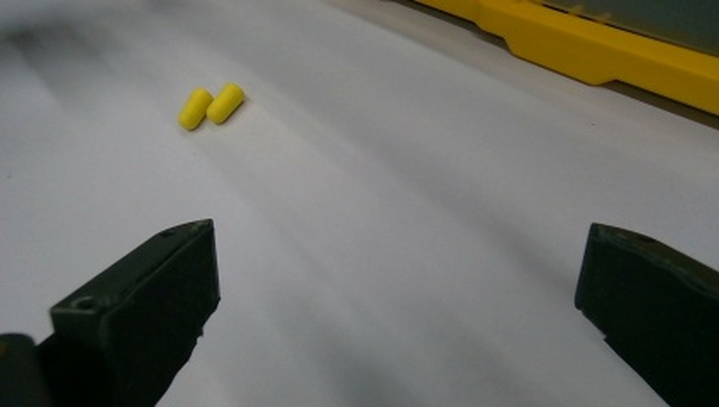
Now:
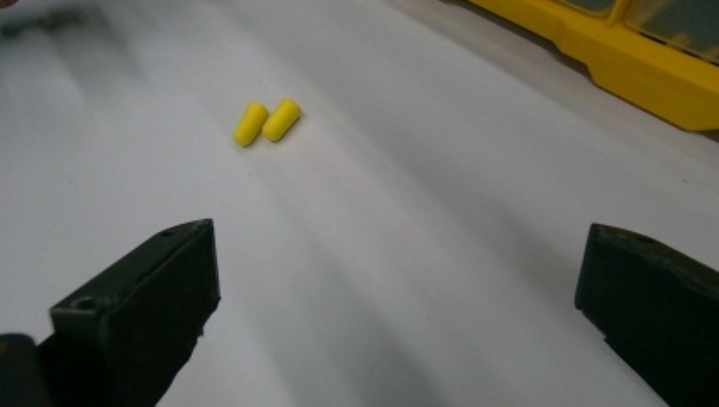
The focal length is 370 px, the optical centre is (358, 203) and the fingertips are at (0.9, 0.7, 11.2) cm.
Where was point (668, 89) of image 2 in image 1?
[574, 49]
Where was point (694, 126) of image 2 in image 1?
[598, 80]
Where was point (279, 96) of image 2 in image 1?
[222, 81]
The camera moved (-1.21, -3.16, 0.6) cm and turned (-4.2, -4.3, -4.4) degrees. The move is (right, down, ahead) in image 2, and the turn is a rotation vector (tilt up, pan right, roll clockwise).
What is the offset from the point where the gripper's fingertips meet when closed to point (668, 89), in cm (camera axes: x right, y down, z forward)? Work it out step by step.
In image 1: (574, 49)
Lens distortion: small
Corrected for the turn = (574, 49) rotated by (4.2, 4.3, 4.4) degrees = (635, 27)
Shift in y = 27 - 89 = -62 px
Pixels from centre = 27 - 203 = -176 px
Depth = (focal length * move down - pixels from centre * move ahead) / shift = (370 * (-3.16) - (-176) * 0.6) / (-62) = (-1169.2 - (-105.6)) / (-62) = -1063.6 / (-62) = 17.2 cm
Right of the camera ≈ 14.6 cm
Down from the camera ≈ -5.4 cm
Offset = (right, down, depth) - fingertips = (14.6, -5.4, 17.2) - (0.9, 0.7, 11.2) = (13.7, -6.1, 6.0) cm
Between the fingers? no
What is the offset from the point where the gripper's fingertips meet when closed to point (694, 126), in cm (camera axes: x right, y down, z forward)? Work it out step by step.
In image 1: (598, 80)
Lens distortion: small
Corrected for the turn = (598, 80) rotated by (4.2, 4.3, 4.4) degrees = (658, 63)
Shift in y = 63 - 126 = -63 px
Pixels from centre = 63 - 203 = -140 px
Depth = (focal length * move down - pixels from centre * move ahead) / shift = (370 * (-3.16) - (-140) * 0.6) / (-63) = (-1169.2 - (-84)) / (-63) = -1085.2 / (-63) = 17.2 cm
Right of the camera ≈ 15.8 cm
Down from the camera ≈ -3.6 cm
Offset = (right, down, depth) - fingertips = (15.8, -3.6, 17.2) - (0.9, 0.7, 11.2) = (14.9, -4.3, 6.0) cm
Between the fingers? no
